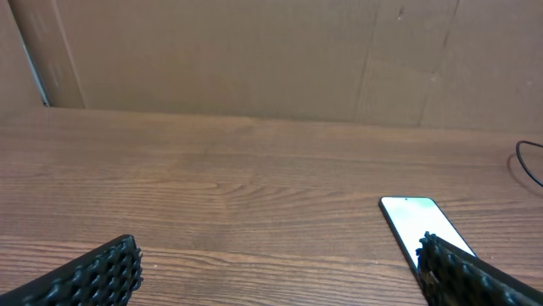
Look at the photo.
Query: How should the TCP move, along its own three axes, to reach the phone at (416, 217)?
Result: 7.2 inches to the right, then 6.1 inches down, then 8.2 inches forward
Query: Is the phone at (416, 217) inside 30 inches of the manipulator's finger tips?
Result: Yes
